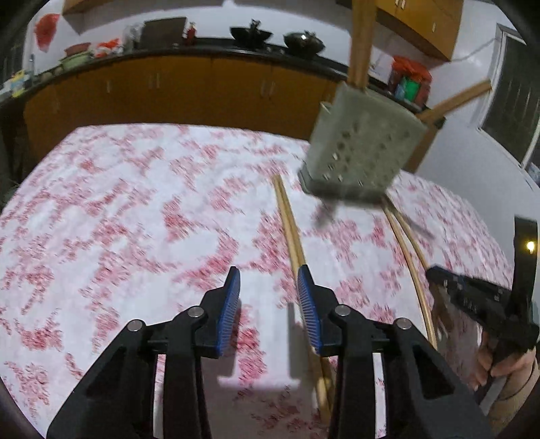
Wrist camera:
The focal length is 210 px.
point <280, 376> distance from lens = 11.3 cm
sensor-to-point <281, 206> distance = 23.1 cm
farther from lens, point <377, 188> or point <142, 310> = point <377, 188>
camera distance point <380, 118> minus point <339, 342> = 11.6 cm
point <236, 377> distance from lens = 10.7 cm
